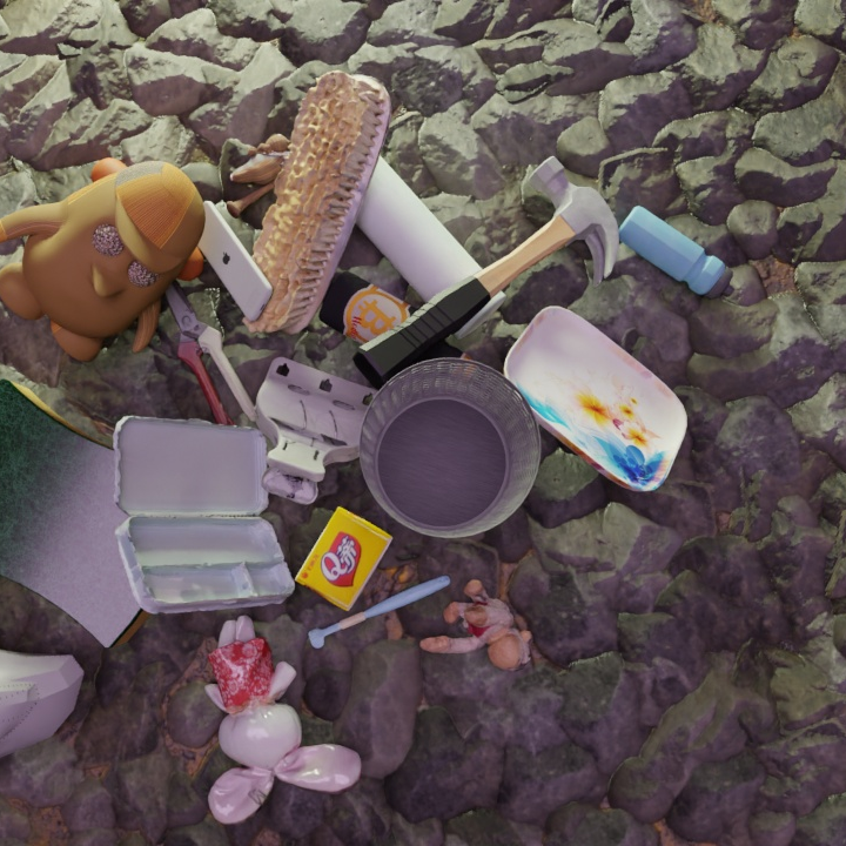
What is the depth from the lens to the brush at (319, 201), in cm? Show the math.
Edge pixels: (358, 75), (271, 333)
True size parallel to the image plane ≈ 27.0 cm
Size in the image = √((358 − 271)² + (333 − 75)²) = 272 px
Focal length ≈ 1080 px
Distance = focal length × true size ÷ size in the image = 1080 × 27.0 ÷ 272 = 107.2 cm
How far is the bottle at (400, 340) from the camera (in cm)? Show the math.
Edge pixels: (323, 301), (489, 300)
True size parallel to the image plane ≈ 16.9 cm
Size in the image = √((489 − 323)² + (301 − 300)²) = 166 px
Distance = focal length × true size ÷ size in the image = 1080 × 16.9 ÷ 166 = 110.0 cm
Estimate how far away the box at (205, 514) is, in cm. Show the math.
Edge pixels: (196, 419), (196, 611)
True size parallel to the image plane ≈ 18.4 cm
Size in the image = 611 − 419 = 192 px
Distance = focal length × true size ÷ size in the image = 1080 × 18.4 ÷ 192 = 103.5 cm
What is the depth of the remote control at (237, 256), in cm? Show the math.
Edge pixels: (203, 203), (267, 303)
True size parallel to the image plane ≈ 12.3 cm
Size in the image = √((267 − 203)² + (303 − 203)²) = 119 px
Distance = focal length × true size ÷ size in the image = 1080 × 12.3 ÷ 119 = 111.6 cm
